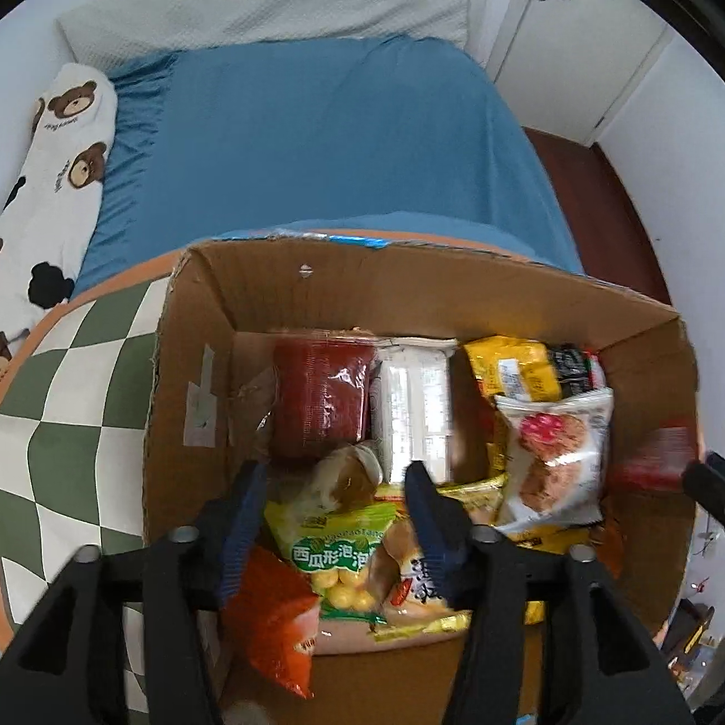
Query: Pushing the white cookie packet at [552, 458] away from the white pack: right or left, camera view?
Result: Right.
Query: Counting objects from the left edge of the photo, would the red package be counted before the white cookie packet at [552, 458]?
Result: Yes.
